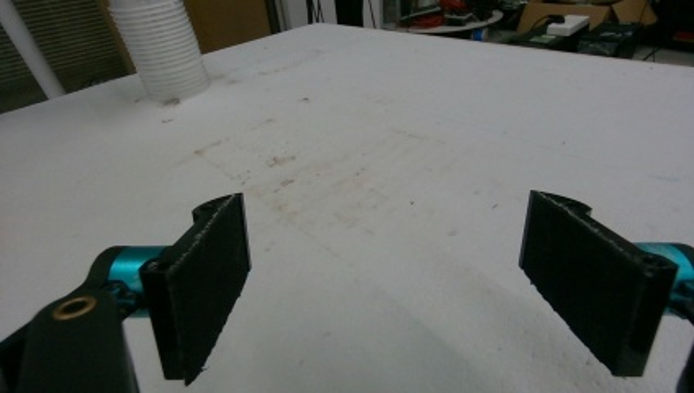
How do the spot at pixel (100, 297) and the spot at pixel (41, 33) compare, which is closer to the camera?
The spot at pixel (100, 297)

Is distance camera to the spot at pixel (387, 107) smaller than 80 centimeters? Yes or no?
Yes

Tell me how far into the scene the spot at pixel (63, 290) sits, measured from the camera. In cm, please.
17.8 centimeters

